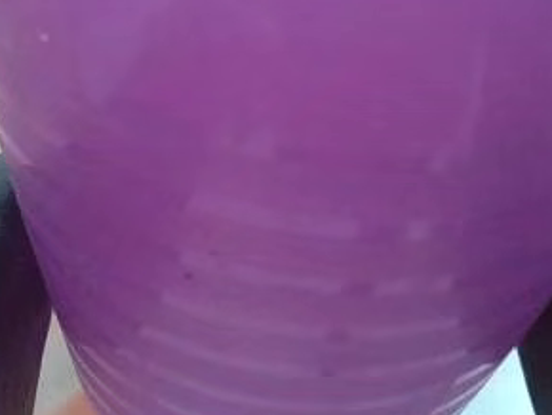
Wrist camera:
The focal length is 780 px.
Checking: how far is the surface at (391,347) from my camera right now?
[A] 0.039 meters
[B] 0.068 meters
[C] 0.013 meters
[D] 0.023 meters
[B] 0.068 meters

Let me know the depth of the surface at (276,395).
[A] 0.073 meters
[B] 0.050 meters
[A] 0.073 meters

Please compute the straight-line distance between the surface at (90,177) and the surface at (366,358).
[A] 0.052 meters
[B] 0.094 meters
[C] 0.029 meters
[C] 0.029 meters

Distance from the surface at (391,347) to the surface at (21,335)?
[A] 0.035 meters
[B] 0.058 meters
[A] 0.035 meters

